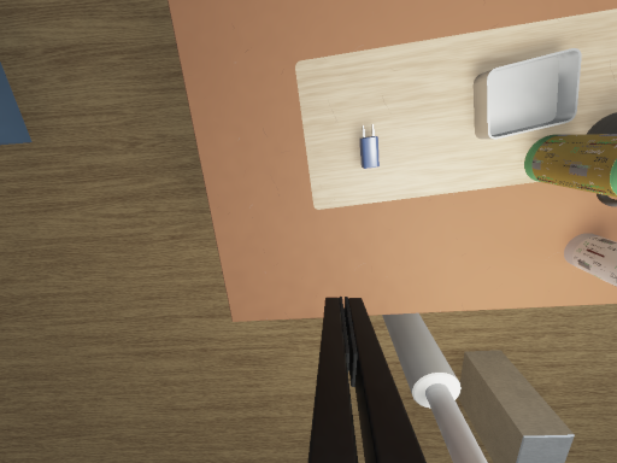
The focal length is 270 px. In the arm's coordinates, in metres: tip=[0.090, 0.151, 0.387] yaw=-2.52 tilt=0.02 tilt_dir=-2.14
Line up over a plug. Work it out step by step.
Plug: pixel (369, 151)
Spot straight below the gripper: (322, 183)
Offset right in the picture ≈ 0.062 m
Offset up in the picture ≈ 0.048 m
Picture right, in the arm's axes = (cos(yaw), sin(yaw)) = (cos(-2.52), sin(-2.52)) = (-0.813, -0.582)
Picture up, in the arm's axes = (-sin(yaw), cos(yaw)) = (0.582, -0.813)
Move = offset right * picture right + offset up * picture up = 0.062 * (-0.813, -0.582) + 0.048 * (0.582, -0.813) = (-0.022, -0.075) m
Goal = tip + move = (0.090, 0.151) + (-0.022, -0.075) = (0.068, 0.076) m
Distance to move = sqrt((-0.022)^2 + (-0.075)^2) = 0.078 m
Lined up before the move (within 0.02 m)? 0.078 >= 0.02, so no
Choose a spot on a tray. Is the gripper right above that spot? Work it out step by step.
Tray: pixel (527, 95)
Spot straight below the gripper: (322, 183)
Offset right in the picture ≈ 0.267 m
Offset up in the picture ≈ 0.116 m
Picture right, in the arm's axes = (cos(yaw), sin(yaw)) = (cos(-2.52), sin(-2.52)) = (-0.813, -0.582)
Picture up, in the arm's axes = (-sin(yaw), cos(yaw)) = (0.582, -0.813)
Move = offset right * picture right + offset up * picture up = 0.267 * (-0.813, -0.582) + 0.116 * (0.582, -0.813) = (-0.150, -0.250) m
Goal = tip + move = (0.090, 0.151) + (-0.150, -0.250) = (-0.060, -0.099) m
Distance to move = sqrt((-0.150)^2 + (-0.250)^2) = 0.292 m
Lined up (within 0.02 m)? 0.292 >= 0.02, so no
